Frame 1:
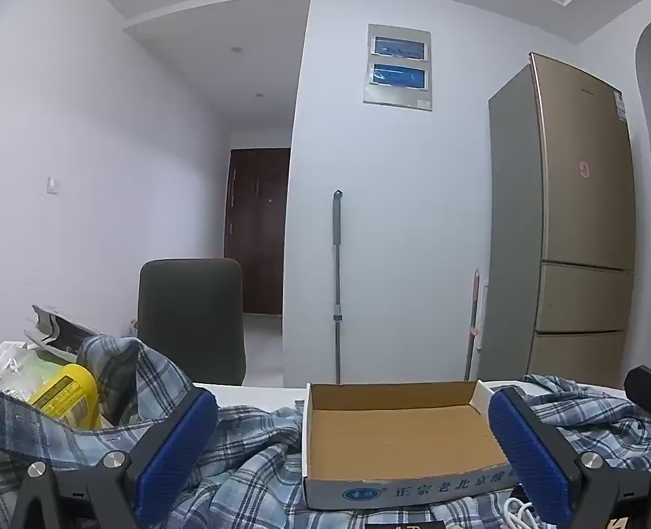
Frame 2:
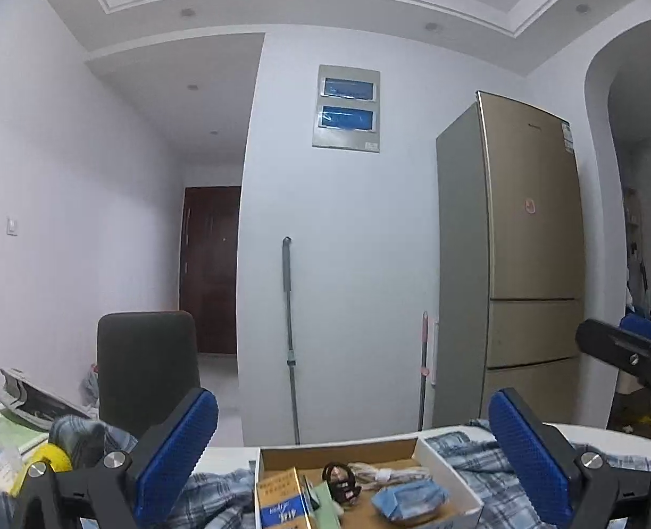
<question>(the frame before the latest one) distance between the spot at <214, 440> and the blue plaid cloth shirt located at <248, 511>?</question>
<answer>The blue plaid cloth shirt located at <248, 511> lies at a distance from the spot at <214, 440> of about 0.08 metres.</answer>
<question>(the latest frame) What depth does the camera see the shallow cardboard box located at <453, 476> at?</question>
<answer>The scene depth at the shallow cardboard box located at <453, 476> is 0.32 metres.</answer>
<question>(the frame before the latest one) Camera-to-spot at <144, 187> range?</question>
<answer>Measured from the camera, the spot at <144, 187> is 2.23 metres away.</answer>
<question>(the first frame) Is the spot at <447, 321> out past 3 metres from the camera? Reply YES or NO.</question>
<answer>NO.</answer>
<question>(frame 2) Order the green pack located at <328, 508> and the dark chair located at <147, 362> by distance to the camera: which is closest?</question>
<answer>Between the green pack located at <328, 508> and the dark chair located at <147, 362>, the one closer to the camera is the green pack.</answer>
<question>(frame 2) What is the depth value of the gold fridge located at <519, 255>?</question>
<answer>Seen from the camera, the gold fridge located at <519, 255> lies at a depth of 1.04 metres.</answer>
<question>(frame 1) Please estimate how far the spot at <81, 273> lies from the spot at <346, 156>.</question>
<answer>The segment joining the spot at <81, 273> and the spot at <346, 156> has a length of 1.64 metres.</answer>
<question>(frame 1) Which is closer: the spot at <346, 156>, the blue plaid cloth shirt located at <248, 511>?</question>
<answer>The spot at <346, 156> and the blue plaid cloth shirt located at <248, 511> differ in depth, and the closer of them is the blue plaid cloth shirt located at <248, 511>.</answer>
